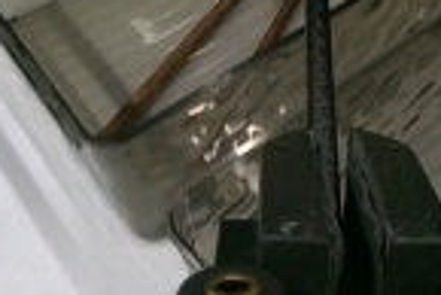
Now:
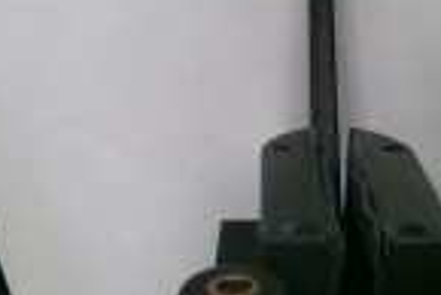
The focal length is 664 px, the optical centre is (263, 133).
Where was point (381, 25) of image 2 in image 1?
out of view
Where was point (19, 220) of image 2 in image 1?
out of view
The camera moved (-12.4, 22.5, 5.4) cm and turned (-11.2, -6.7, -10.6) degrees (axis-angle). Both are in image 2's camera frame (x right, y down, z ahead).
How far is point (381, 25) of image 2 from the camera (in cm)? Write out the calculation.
Same point in image 1: out of view, so can't triangulate
Depth by eye ≈ 13.3 cm
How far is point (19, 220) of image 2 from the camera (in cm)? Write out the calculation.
Same point in image 1: out of view, so can't triangulate
Depth by eye ≈ 12.2 cm
